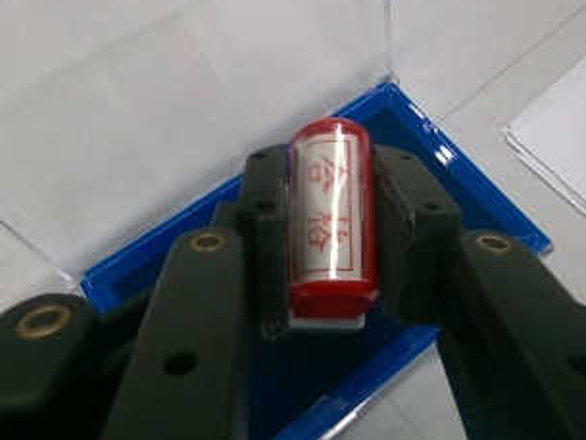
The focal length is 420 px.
Q1. closer to camera: the surface at (533, 210) or the red stamp seen at (333, 220)?
A. the surface at (533, 210) B. the red stamp seen at (333, 220)
A1. B

Q2. The surface at (204, 241) — depth?
A. 0.081 metres B. 0.169 metres C. 0.039 metres D. 0.019 metres
A2. A

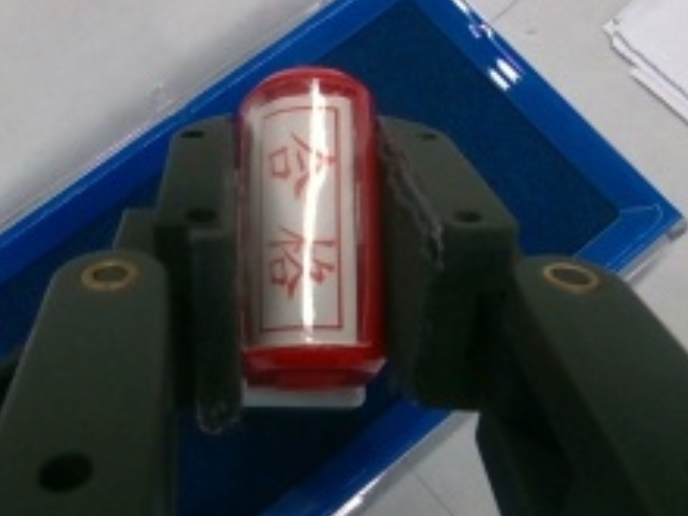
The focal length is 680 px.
Q3. closer to camera: the red stamp seen at (308, 232) or the surface at (164, 57)?
A. the red stamp seen at (308, 232) B. the surface at (164, 57)
A3. A

Q4. The surface at (73, 286) — depth?
A. 0.074 metres B. 0.047 metres C. 0.118 metres
A4. A

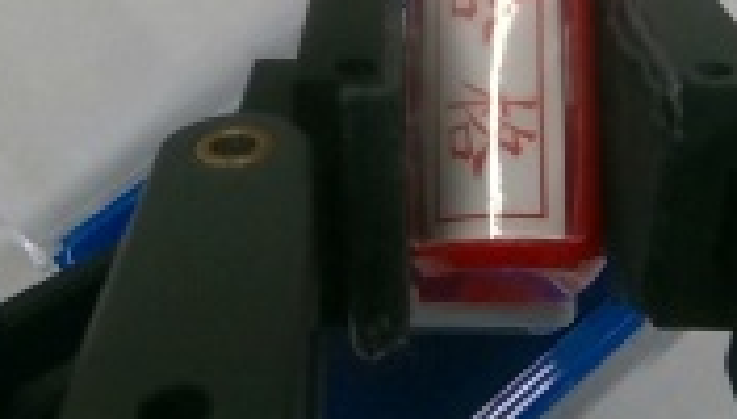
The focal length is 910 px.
Q5. The red cylindrical plastic stamp seen at (504, 90) — depth?
A. 0.099 metres B. 0.061 metres C. 0.038 metres
A5. A

